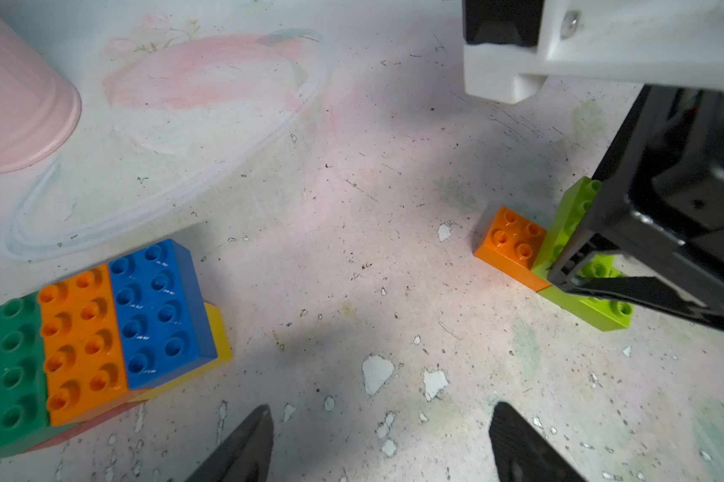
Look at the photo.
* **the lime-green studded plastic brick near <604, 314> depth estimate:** 0.172 m.
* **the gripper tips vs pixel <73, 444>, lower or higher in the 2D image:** Higher.
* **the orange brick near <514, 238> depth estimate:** 0.182 m.
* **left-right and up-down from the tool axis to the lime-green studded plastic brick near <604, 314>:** Right 0.134 m, then down 0.024 m.
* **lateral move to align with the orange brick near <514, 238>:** Right 0.084 m.
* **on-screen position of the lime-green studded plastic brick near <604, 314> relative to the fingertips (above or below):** Above.
